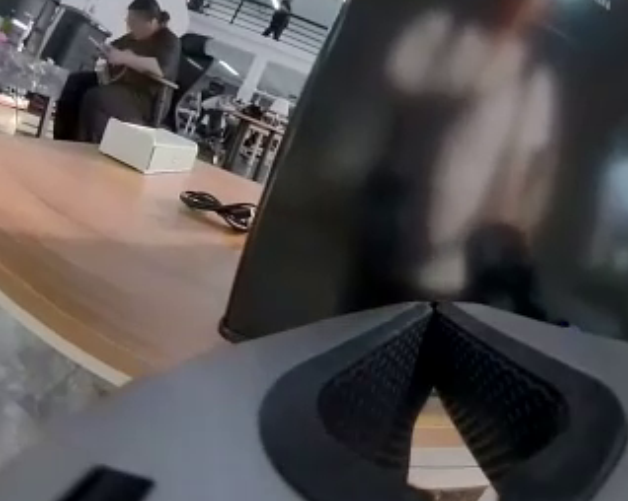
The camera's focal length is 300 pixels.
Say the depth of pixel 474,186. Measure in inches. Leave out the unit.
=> 7.7
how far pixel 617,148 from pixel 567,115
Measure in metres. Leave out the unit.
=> 0.071
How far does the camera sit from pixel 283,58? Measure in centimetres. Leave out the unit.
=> 499.6
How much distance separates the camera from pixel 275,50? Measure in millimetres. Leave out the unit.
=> 4957
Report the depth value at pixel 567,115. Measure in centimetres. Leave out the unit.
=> 16.6
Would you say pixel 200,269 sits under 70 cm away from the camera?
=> yes
